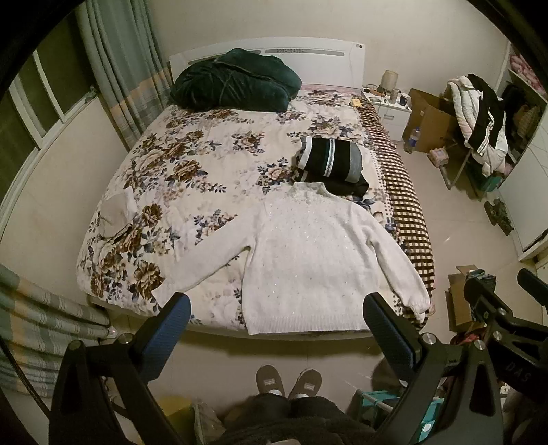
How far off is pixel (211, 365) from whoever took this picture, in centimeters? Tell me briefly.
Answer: The distance between the lens and pixel (211, 365) is 91.6 centimeters.
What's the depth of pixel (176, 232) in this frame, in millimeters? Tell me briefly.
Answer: From where the picture was taken, pixel (176, 232) is about 795 millimeters away.
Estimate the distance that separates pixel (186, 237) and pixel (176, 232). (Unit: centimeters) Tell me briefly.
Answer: The vector from pixel (186, 237) to pixel (176, 232) has a length of 5.6 centimeters.
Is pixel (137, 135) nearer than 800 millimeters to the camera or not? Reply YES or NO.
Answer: NO
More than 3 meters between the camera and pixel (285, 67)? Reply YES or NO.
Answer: NO
